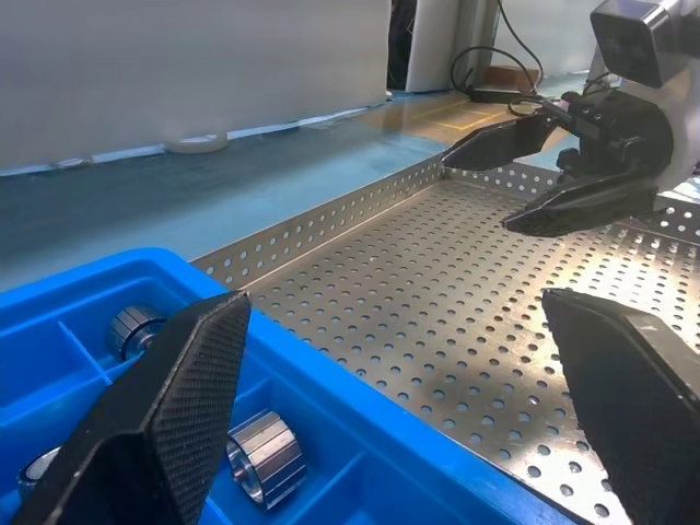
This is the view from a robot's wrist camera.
**Question:** Work out how far pixel (x=235, y=305) is from the camera's viewpoint.
**Answer:** around 3.8 inches

**Question:** Please identify which of pixel (x=434, y=121) and pixel (x=246, y=466) is nearest the camera.
**Answer:** pixel (x=246, y=466)

**Question:** Tell me whether pixel (x=343, y=354) is closer to the camera than pixel (x=255, y=510). (yes/no)
**Answer:** no

**Question:** What is the direct line distance between pixel (x=343, y=354) and pixel (x=286, y=247)?
**Answer:** around 5.0 inches

**Question:** Need depth of pixel (x=526, y=354) from the camera.
**Answer:** around 10.5 inches

**Question:** Based on this photo, what's the distance between pixel (x=434, y=121) and pixel (x=246, y=466)?
**Answer:** around 30.8 inches

